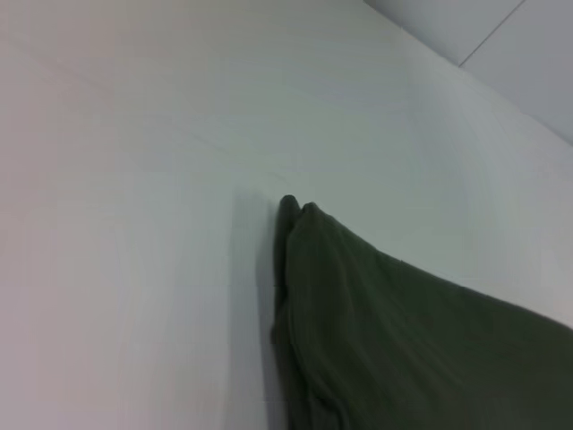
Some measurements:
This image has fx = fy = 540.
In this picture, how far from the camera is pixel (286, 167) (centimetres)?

40.1 cm

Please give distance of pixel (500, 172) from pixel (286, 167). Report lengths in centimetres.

41.7 cm

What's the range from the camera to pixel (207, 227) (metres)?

0.307 m

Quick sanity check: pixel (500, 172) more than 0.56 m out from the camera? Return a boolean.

true

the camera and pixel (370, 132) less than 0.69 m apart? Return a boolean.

true

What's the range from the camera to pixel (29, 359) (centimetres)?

20.2 cm

